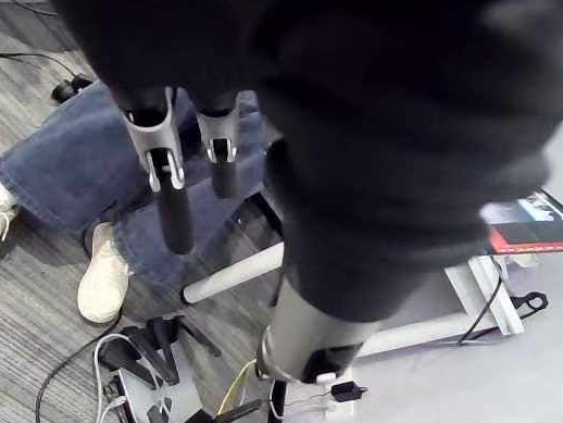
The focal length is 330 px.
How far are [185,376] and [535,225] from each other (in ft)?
2.75

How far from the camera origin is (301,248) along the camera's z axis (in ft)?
0.26

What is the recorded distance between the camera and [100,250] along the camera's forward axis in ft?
2.30

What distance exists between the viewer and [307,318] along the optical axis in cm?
9.1

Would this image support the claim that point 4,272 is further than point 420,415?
No

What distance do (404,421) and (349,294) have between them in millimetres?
888

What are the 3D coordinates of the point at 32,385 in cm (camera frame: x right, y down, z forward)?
(-43.7, 30.4, 53.6)

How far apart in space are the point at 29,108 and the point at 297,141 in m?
0.89

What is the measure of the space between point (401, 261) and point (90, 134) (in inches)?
25.07

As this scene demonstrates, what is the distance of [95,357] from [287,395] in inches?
25.31

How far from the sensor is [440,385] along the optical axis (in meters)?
0.79

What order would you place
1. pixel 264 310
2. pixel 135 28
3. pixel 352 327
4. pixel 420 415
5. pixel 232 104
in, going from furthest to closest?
pixel 264 310, pixel 420 415, pixel 232 104, pixel 352 327, pixel 135 28

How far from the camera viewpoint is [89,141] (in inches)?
22.69

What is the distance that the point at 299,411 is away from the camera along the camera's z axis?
0.95 metres

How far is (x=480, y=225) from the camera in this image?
7.0cm

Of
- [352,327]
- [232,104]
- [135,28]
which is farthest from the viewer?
[232,104]

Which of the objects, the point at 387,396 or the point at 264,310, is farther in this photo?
the point at 264,310

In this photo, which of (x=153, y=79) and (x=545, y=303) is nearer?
(x=153, y=79)

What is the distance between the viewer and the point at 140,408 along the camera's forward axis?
640 millimetres

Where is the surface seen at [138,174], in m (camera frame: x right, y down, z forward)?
(-0.276, -0.070, 0.625)

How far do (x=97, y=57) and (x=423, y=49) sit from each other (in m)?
0.07

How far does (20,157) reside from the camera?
1.839ft

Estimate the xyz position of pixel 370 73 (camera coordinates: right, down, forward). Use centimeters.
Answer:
(1.3, -2.0, 5.0)
